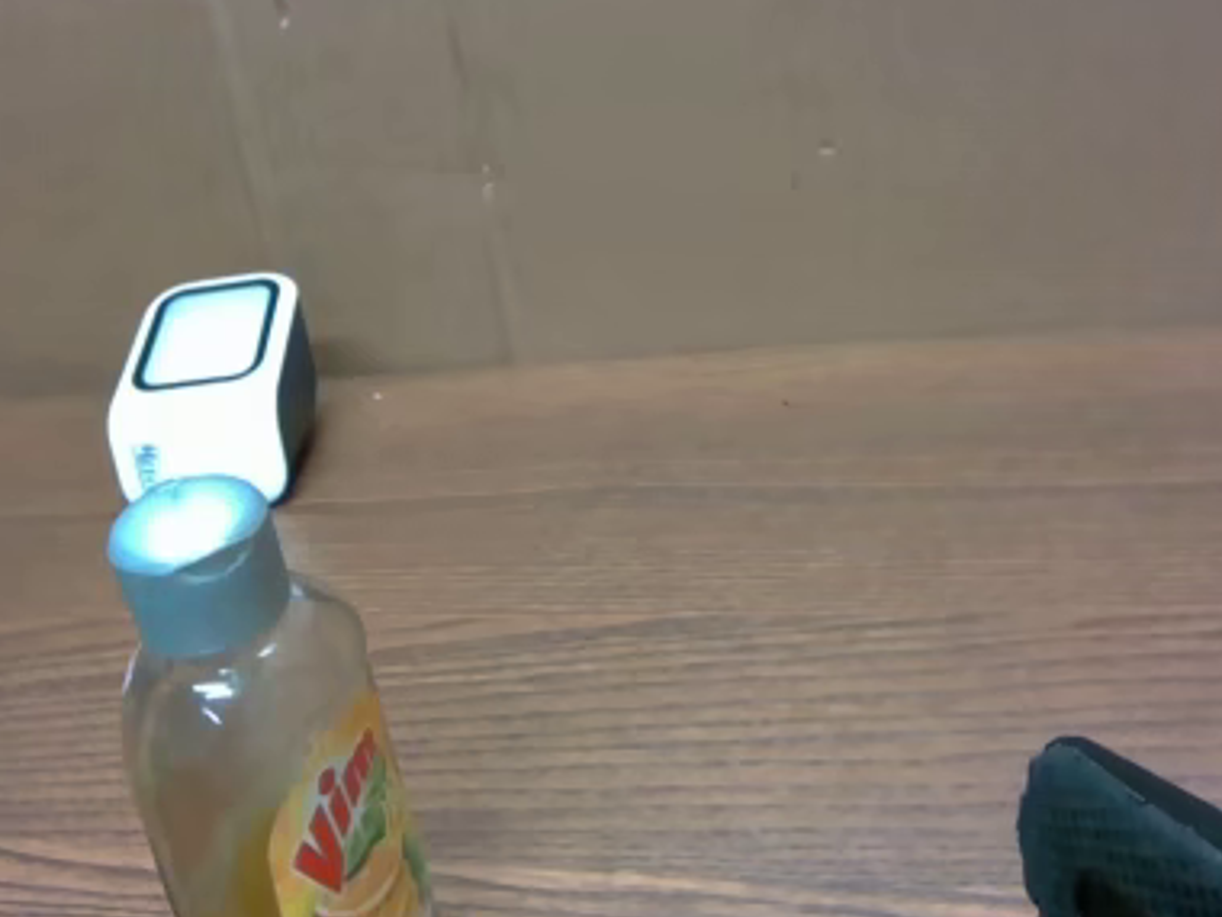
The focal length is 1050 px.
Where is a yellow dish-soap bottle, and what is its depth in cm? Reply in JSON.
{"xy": [258, 741], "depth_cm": 21.2}
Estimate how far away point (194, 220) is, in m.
0.664
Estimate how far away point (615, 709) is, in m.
0.368
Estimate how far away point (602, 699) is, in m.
0.373
